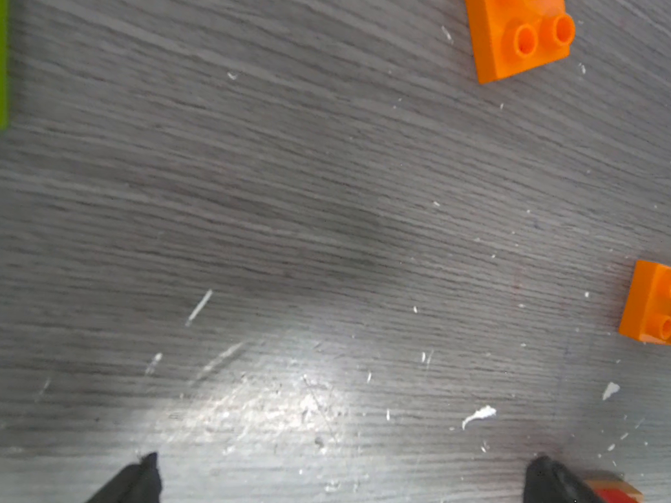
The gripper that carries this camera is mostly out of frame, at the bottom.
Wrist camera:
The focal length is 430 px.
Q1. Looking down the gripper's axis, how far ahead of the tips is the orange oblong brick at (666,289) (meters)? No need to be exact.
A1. About 0.09m along the axis.

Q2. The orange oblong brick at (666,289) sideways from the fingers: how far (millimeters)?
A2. Maybe 138mm to the right.

